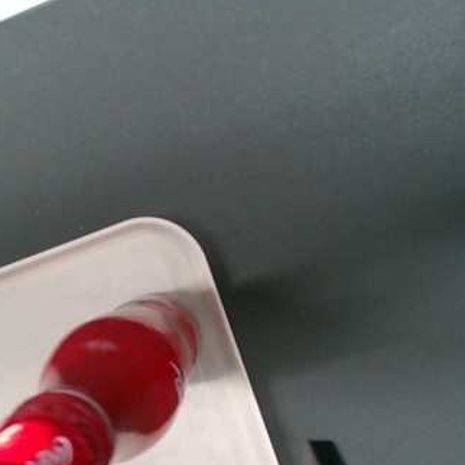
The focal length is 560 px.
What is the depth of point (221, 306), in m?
0.301
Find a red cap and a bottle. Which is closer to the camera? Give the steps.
Red cap: at (48, 455), depth ≈ 12.5 cm
Bottle: at (114, 379), depth ≈ 16.7 cm
Comparison: 12.5 < 16.7
Closer to the camera: red cap
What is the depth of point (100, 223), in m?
0.312
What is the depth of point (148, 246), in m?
0.309
